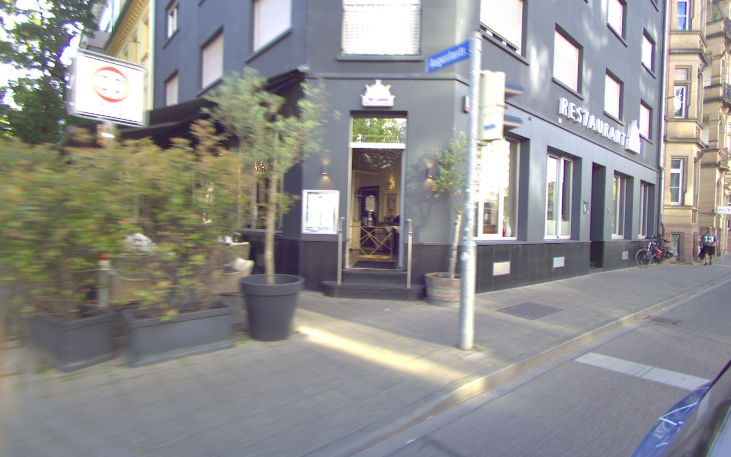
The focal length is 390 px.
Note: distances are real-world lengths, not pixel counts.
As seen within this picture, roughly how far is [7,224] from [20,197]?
0.99 feet

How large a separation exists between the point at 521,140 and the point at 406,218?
404 centimetres

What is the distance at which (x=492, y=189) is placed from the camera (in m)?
10.0

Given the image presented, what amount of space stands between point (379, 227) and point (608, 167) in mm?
7761

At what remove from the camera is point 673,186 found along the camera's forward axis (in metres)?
20.3

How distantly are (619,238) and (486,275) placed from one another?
8.34m

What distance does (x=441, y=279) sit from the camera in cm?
639

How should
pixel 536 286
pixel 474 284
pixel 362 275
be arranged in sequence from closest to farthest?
pixel 362 275 < pixel 474 284 < pixel 536 286

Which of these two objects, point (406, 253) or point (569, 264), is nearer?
point (406, 253)

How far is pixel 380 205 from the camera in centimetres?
1309

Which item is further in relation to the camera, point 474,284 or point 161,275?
point 474,284

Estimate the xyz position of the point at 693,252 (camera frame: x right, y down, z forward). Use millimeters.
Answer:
(14918, 1052, 17816)

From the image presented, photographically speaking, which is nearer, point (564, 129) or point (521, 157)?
point (521, 157)

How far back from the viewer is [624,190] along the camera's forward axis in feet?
49.9

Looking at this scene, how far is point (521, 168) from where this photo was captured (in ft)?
30.5

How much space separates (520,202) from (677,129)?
14.0 m

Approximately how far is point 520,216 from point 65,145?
369 inches

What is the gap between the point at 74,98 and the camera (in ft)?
13.0

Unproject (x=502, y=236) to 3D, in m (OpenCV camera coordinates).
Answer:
(3.11, 0.18, 8.83)

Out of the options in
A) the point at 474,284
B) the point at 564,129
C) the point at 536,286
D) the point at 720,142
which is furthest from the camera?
the point at 720,142

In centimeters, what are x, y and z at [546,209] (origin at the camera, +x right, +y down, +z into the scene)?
(488, -49, 1052)

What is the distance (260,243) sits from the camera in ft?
28.2

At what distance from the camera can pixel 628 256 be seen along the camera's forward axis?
561 inches
